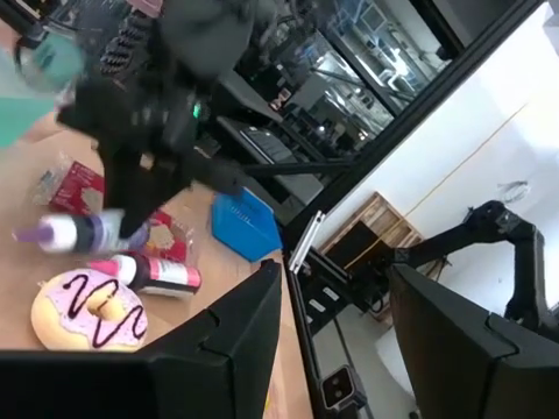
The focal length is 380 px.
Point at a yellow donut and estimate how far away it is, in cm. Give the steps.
Position in the image: (90, 318)
Endpoints: (32, 308), (143, 310)
Apparent span = √((143 - 32)² + (310 - 308)²) = 111 px
Actual span ≈ 7.9 cm
Distance from the camera = focal length × actual span / apparent span = 380 × 7.9 / 111 = 27.0 cm
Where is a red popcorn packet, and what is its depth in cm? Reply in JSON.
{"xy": [71, 185], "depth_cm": 39.6}
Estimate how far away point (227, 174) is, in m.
0.33
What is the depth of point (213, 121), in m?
1.06
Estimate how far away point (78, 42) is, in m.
0.52
